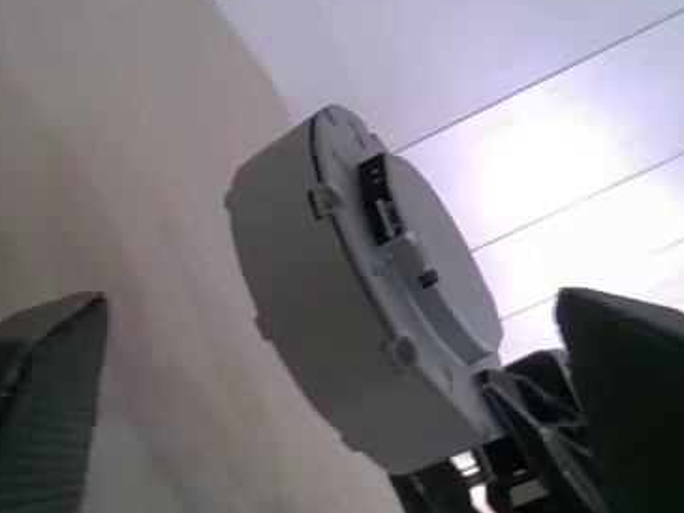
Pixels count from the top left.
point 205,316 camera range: 33.1 cm.
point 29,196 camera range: 22.9 cm.
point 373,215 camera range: 16.6 cm.
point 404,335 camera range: 14.8 cm.
